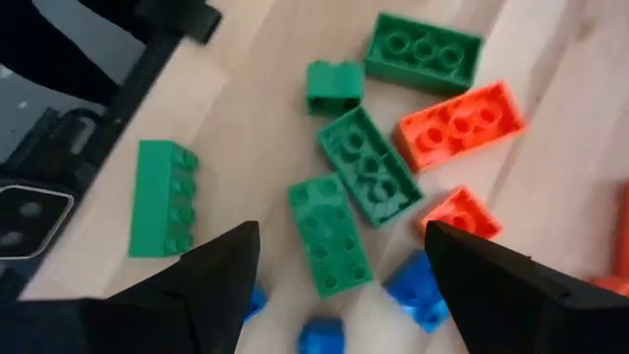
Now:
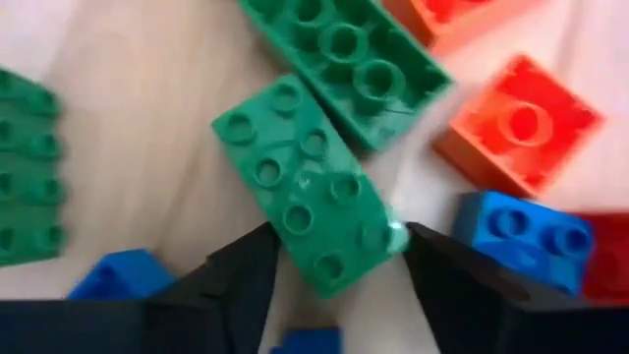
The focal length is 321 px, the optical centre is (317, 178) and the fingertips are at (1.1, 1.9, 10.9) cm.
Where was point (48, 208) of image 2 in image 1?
[187, 225]
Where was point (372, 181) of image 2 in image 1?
[362, 244]
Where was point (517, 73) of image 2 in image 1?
[460, 197]
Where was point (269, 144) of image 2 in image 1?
[315, 209]
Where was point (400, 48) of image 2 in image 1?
[400, 176]
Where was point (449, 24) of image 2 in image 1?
[429, 164]
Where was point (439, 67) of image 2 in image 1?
[419, 189]
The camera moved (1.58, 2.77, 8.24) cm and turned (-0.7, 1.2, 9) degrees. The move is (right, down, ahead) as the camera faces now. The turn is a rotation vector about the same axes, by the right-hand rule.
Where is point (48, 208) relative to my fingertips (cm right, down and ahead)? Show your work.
Same point in image 1: (187, 225)
Lens distortion: small
Without the rotation = (187, 225) rotated by (0.7, -1.2, -9) degrees = (188, 242)
Disparity in x = 188 - 48 = 140 px
Pixels from centre = 188 - 317 = -129 px
Depth = (focal length * move right - pixels from centre * move ahead) / disparity = (321 * 1.58 - (-129) * 8.24) / 140 = (507.18 - (-1062.96)) / 140 = 1570.14 / 140 = 11.2 cm
Right of the camera = (x - centre x) * depth / focal length = (48 - 317) * 11.2 / 321 = -9.4 cm
Down from the camera = (y - centre y) * depth / focal length = (208 - 178) * 11.2 / 321 = 1.0 cm
Offset = (right, down, depth) - fingertips = (-9.4, 1.0, 11.2) - (1.1, 1.9, 10.9) = (-10.5, -0.9, 0.3) cm
Would the fingertips close on that exact spot? no
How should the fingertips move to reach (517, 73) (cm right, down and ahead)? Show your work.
Same point in image 1: (460, 197)
Lens distortion: small
Without the rotation = (460, 197) rotated by (0.7, -1.2, -9) degrees = (453, 171)
Disparity in y = 171 - 73 = 98 px
Pixels from centre = 171 - 178 = -7 px
Depth = (focal length * move down - pixels from centre * move ahead) / disparity = (321 * 2.77 - (-7) * 8.24) / 98 = (889.17 - (-57.68)) / 98 = 946.85 / 98 = 9.7 cm
Right of the camera = (x - centre x) * depth / focal length = (517 - 317) * 9.7 / 321 = 6.0 cm
Down from the camera = (y - centre y) * depth / focal length = (73 - 178) * 9.7 / 321 = -3.2 cm
Offset = (right, down, depth) - fingertips = (6.0, -3.2, 9.7) - (1.1, 1.9, 10.9) = (4.9, -5.1, -1.2) cm
Would the fingertips close on that exact spot? no
